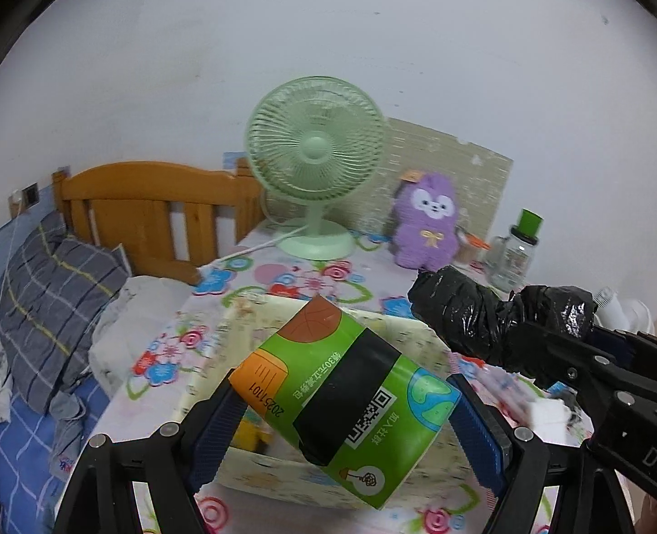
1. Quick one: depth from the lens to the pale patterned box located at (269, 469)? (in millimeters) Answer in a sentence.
The distance from the camera to the pale patterned box located at (269, 469) is 120 mm.
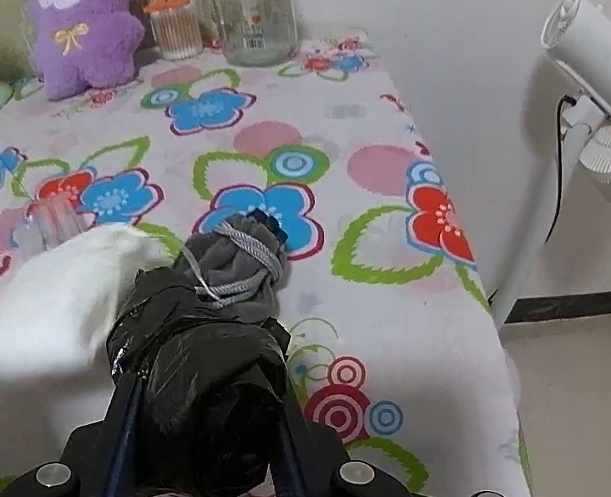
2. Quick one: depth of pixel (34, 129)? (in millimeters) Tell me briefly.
The distance from the camera to pixel (34, 129) is 414 mm.
